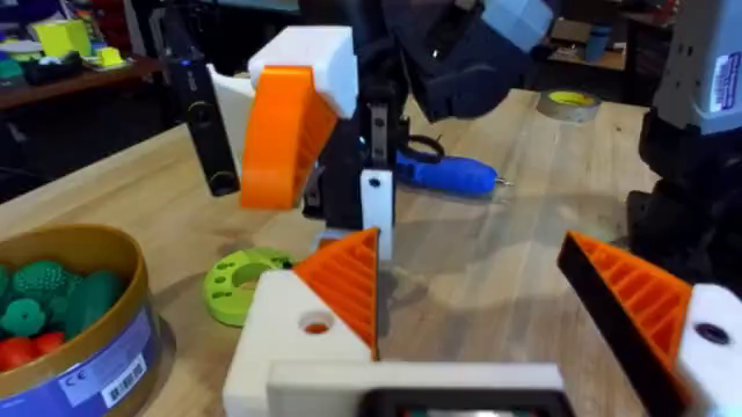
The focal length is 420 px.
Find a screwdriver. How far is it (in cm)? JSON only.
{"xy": [459, 175], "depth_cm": 52.3}
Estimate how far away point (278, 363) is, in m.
0.111
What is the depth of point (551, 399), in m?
0.101
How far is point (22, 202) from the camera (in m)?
0.523
